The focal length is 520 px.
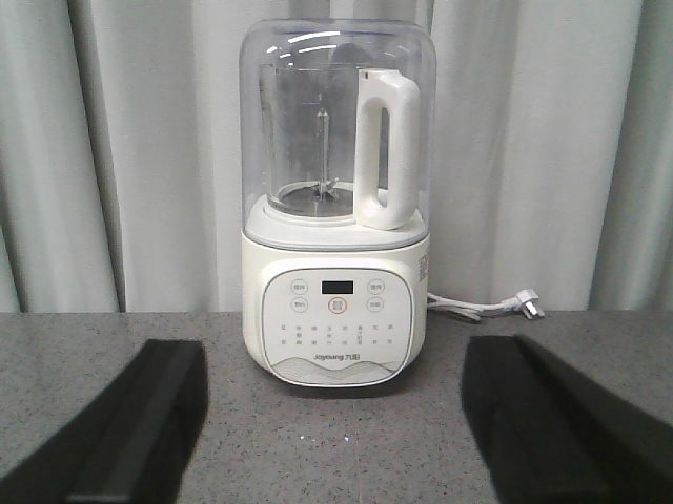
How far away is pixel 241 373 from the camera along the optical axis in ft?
1.915

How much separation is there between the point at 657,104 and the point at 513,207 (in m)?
0.205

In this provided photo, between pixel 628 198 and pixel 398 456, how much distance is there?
459 millimetres

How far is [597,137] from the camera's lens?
63.5 cm

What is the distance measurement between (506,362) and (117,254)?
2.223ft

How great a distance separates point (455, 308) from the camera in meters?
0.686

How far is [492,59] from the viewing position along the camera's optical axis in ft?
2.043

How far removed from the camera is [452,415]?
52.1 centimetres

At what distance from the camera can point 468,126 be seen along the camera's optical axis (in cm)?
64.3

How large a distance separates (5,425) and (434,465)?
0.407 meters

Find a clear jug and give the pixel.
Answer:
(334, 209)

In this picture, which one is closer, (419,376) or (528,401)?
(528,401)

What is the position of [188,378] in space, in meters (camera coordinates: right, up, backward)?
(-0.027, -0.026, -0.095)

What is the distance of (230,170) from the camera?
0.642 meters

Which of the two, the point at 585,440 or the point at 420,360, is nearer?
the point at 585,440

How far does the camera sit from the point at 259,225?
1.735 ft

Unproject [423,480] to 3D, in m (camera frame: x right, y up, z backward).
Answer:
(0.073, -0.208, -0.445)

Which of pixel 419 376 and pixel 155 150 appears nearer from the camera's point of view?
pixel 419 376
